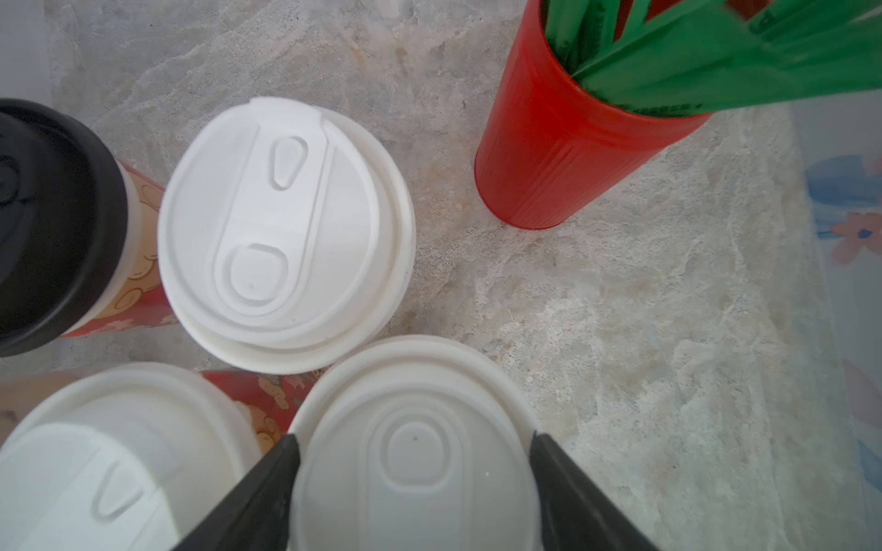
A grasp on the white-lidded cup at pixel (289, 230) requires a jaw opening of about 8.5 centimetres.
